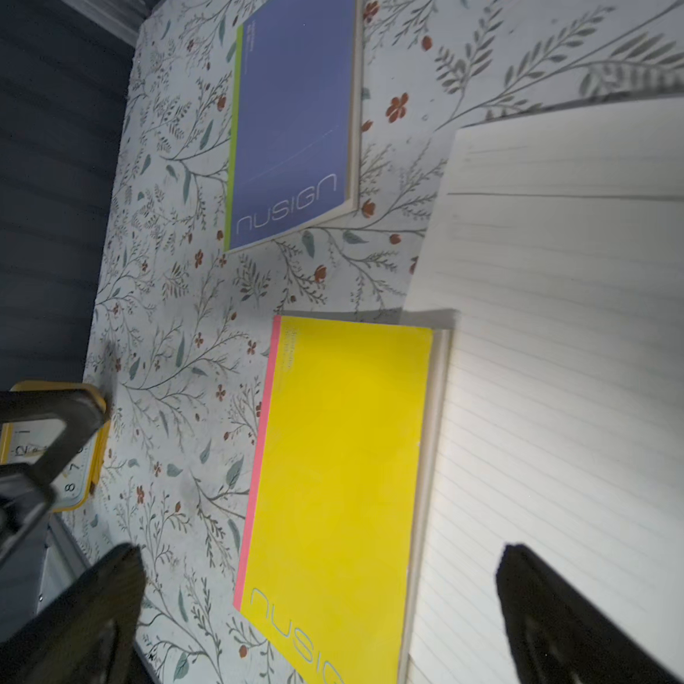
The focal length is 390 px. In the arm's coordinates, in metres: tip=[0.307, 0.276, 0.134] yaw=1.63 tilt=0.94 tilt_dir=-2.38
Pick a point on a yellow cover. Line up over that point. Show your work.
Yellow cover: pixel (339, 459)
Where the gripper would land: (493, 501)
Gap right in the image ≈ -0.091 m
Gap up in the image ≈ 0.013 m
Image right, in the arm's axes = (cos(yaw), sin(yaw)) = (cos(1.63), sin(1.63)) = (-0.059, 0.998)
Image up, in the arm's axes = (-sin(yaw), cos(yaw)) = (-0.998, -0.059)
Move = gap right · image right + gap up · image up = -0.091 · (-0.059, 0.998) + 0.013 · (-0.998, -0.059) = (-0.008, -0.092) m
New position = tip + move = (0.307, 0.276) + (-0.008, -0.092) = (0.299, 0.184) m
Distance to move = √((-0.008)² + (-0.092)²) = 0.092 m
Lined up before moving (within 0.02 m)? 0.092 ≥ 0.02, so no
